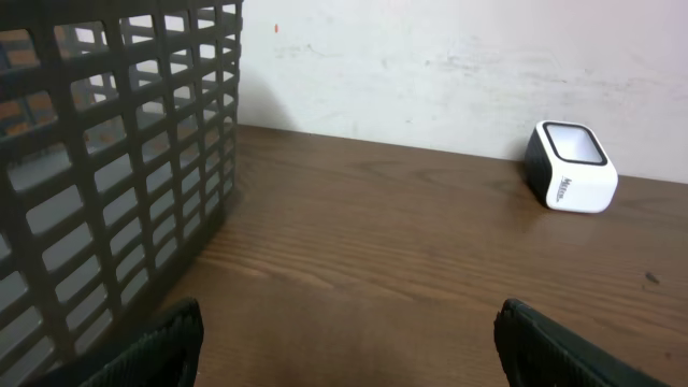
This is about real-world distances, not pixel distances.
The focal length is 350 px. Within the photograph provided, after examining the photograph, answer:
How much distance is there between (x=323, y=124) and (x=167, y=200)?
39.4 cm

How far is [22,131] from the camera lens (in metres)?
0.14

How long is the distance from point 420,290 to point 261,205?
0.21 metres

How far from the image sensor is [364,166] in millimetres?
538

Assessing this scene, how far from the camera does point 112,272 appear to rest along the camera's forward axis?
0.683ft

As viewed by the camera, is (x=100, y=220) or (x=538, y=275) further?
(x=538, y=275)

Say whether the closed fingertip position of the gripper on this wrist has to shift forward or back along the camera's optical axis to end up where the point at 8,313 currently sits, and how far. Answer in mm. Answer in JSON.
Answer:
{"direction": "forward", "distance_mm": 52}

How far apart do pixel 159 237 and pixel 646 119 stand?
2.270ft

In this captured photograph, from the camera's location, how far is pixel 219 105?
0.29 m

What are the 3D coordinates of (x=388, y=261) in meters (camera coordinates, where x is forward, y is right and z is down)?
(0.361, 0.043, 0.069)

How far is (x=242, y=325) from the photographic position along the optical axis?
28.0 centimetres

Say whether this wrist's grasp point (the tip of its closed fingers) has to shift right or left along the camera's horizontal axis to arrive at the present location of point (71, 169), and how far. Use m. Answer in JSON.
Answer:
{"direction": "left", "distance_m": 0.128}

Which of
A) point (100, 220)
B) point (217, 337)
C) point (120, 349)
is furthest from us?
point (217, 337)

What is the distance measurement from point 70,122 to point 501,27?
53.4 centimetres

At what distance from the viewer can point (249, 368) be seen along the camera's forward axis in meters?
0.25

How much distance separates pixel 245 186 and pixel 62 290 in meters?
0.28

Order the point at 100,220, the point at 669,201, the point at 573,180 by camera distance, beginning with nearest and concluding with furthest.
1. the point at 100,220
2. the point at 573,180
3. the point at 669,201

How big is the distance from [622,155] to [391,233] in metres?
0.46

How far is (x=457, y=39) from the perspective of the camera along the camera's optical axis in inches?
20.37

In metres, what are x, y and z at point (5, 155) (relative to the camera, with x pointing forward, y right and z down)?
(0.131, -0.129, -0.015)

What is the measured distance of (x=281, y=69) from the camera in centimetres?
57.5

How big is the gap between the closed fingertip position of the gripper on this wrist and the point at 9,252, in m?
0.15

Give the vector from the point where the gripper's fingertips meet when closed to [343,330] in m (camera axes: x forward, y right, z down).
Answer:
(0.189, -0.002, 0.077)

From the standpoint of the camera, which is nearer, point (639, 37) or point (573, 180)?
point (573, 180)

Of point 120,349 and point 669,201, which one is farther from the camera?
point 669,201

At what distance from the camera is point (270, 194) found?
0.45 metres

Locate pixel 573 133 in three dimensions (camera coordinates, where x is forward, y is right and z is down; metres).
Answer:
(0.497, 0.326, -0.087)
